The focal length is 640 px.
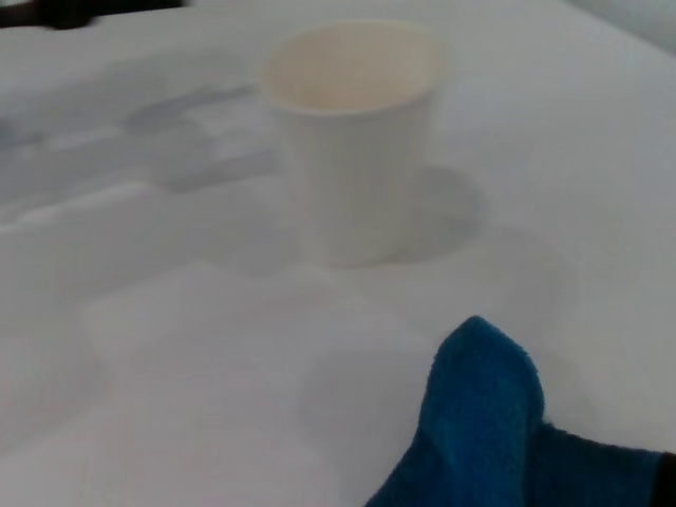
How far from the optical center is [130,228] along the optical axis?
0.331 metres

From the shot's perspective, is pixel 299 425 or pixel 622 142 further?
pixel 622 142

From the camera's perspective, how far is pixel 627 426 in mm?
241

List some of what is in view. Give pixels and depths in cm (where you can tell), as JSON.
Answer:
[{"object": "cup", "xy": [354, 138], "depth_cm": 25.9}, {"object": "worktop", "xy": [160, 370], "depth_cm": 26.7}, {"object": "blue rag", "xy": [481, 424]}]

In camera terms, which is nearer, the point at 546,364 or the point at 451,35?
the point at 546,364

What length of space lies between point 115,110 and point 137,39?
111 mm

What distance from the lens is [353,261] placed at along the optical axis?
306 mm

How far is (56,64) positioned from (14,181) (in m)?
0.139

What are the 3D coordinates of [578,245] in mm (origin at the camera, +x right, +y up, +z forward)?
(112, 5, 308)

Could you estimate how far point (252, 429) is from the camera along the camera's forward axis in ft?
0.808

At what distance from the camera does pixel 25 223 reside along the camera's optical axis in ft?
1.110

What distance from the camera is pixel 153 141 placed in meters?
0.390

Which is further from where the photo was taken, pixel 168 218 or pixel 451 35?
pixel 451 35

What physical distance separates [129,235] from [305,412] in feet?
0.466

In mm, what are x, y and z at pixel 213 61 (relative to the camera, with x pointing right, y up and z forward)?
(-96, 141, 469)

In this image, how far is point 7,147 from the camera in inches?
15.42

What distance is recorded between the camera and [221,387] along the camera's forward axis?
0.853 ft
